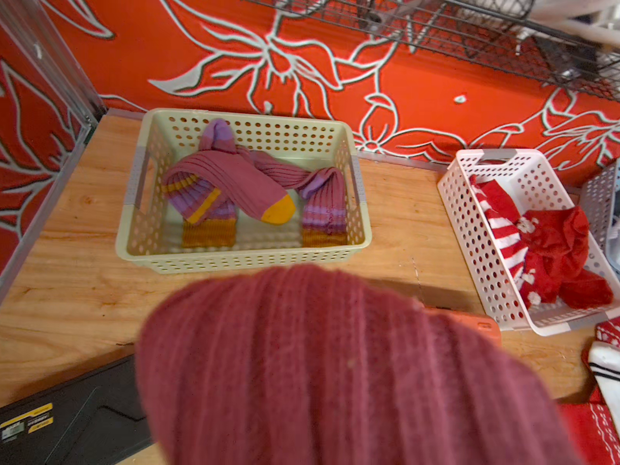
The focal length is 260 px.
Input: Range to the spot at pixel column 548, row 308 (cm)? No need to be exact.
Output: 41
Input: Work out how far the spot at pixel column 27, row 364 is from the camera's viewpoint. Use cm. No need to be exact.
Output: 33
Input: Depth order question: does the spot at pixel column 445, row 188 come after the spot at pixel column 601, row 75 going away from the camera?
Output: Yes
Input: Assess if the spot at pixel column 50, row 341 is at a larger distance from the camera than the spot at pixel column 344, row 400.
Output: Yes
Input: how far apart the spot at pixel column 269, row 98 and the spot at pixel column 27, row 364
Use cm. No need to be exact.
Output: 44
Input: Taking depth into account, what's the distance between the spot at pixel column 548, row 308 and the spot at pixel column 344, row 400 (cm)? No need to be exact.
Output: 53
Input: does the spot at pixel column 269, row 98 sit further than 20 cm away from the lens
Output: Yes
